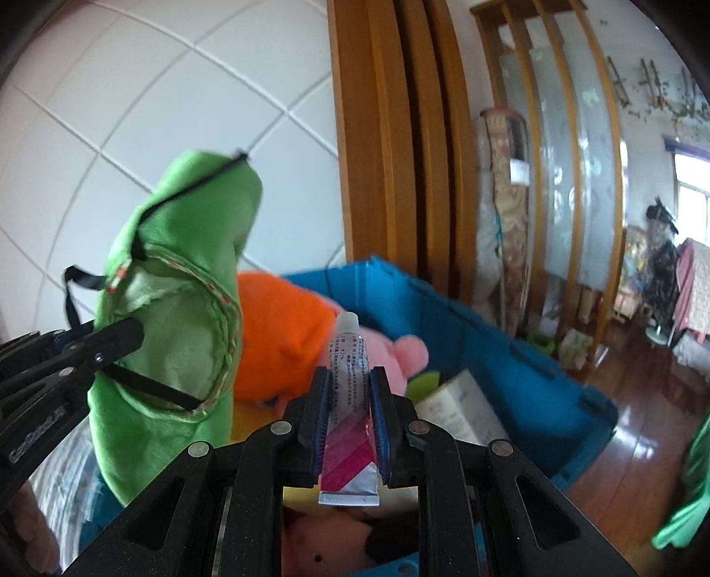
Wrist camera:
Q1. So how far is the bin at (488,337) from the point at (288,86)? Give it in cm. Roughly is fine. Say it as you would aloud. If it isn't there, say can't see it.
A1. eighty-five centimetres

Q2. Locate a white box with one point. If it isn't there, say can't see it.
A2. (462,409)

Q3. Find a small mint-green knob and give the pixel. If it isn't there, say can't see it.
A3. can't see it

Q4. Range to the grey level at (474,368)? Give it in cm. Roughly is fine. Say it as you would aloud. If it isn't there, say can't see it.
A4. can't see it

